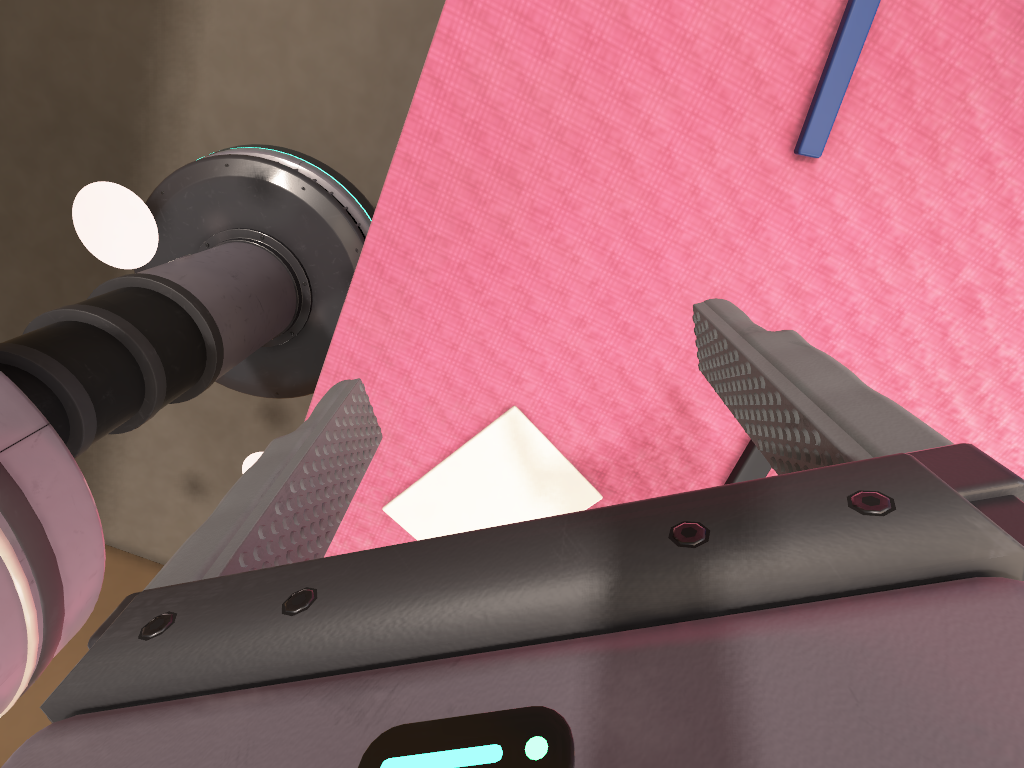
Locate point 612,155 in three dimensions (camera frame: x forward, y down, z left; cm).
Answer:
(35.0, -14.5, -6.4)

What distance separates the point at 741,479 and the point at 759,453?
25 millimetres

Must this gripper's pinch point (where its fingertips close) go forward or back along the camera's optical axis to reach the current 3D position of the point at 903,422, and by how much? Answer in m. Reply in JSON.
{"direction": "back", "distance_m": 0.093}

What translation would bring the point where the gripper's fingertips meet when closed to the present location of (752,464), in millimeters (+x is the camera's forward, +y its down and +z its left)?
(237, 65, -178)

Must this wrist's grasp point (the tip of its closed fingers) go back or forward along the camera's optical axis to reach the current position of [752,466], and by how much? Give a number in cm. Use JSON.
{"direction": "forward", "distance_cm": 23.7}

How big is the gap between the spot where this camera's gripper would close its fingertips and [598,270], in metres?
0.214

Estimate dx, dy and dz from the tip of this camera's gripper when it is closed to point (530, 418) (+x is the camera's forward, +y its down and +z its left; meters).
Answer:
(0.242, 0.030, -0.009)

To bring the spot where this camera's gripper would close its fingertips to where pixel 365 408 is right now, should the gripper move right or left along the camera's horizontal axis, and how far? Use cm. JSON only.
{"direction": "left", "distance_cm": 5.4}

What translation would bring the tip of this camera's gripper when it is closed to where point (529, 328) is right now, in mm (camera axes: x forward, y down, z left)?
(212, -37, -7)

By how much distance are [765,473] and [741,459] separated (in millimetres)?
20

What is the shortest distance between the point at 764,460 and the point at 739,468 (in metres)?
0.019

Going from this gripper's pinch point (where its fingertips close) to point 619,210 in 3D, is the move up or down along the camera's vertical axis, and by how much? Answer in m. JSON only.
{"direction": "up", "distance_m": 0.111}

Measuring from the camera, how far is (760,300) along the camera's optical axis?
15.06 inches

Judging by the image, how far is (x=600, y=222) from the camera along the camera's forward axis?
1.202 feet

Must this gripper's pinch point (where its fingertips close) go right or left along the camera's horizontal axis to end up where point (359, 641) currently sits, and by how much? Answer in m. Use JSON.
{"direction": "left", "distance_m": 0.023}

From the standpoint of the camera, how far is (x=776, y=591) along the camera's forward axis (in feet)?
0.183

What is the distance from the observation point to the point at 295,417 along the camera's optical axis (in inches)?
51.68

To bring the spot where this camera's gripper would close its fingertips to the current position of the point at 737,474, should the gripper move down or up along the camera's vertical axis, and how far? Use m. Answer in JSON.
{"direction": "down", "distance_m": 0.073}

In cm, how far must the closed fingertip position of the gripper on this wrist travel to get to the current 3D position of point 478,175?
21.9

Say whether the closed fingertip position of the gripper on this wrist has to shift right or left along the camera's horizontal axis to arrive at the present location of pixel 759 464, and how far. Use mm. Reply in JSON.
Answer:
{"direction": "right", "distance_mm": 184}
